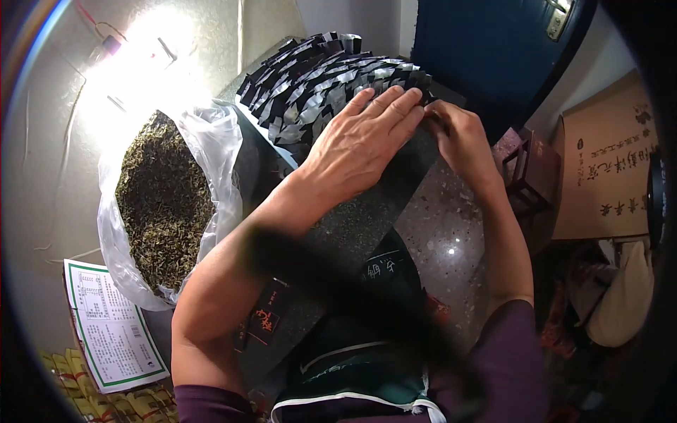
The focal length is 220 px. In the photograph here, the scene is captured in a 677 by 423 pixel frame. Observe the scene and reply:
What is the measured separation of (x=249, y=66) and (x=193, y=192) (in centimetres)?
46.1

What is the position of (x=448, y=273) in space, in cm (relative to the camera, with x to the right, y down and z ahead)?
(57.7, 36.5, 95.5)

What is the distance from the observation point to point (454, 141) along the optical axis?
22.4 centimetres

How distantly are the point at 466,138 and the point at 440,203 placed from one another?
3.064 ft

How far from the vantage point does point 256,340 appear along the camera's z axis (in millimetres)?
317

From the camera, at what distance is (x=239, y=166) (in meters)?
0.31

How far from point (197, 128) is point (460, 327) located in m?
1.28

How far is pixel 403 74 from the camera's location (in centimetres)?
26.3

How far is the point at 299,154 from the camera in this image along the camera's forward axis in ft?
0.86

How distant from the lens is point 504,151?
3.532 ft

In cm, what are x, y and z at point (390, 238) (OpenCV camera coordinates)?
(12.6, 8.2, 47.9)

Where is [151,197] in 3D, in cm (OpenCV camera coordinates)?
(-36.5, -0.9, 31.3)

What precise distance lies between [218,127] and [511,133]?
1641 mm

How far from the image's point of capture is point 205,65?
1.384 ft

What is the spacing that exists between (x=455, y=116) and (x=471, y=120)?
0.02 metres

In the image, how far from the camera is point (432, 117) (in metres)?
0.25

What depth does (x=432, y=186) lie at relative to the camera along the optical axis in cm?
106.0

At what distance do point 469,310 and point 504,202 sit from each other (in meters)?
0.98
